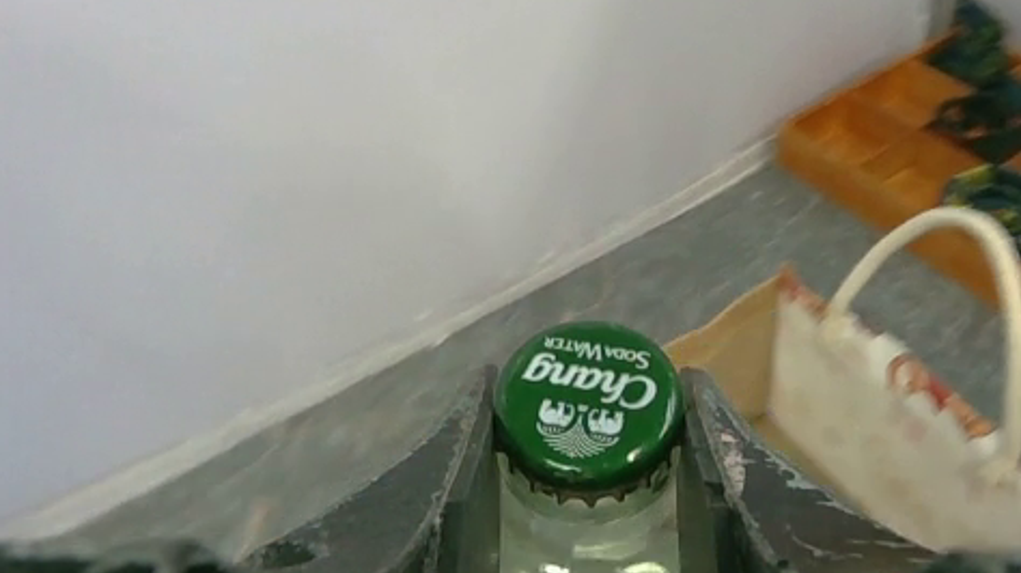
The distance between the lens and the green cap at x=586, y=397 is 12 centimetres.
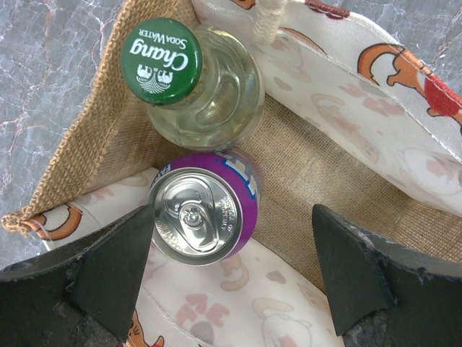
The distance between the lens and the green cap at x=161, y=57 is 9 centimetres.
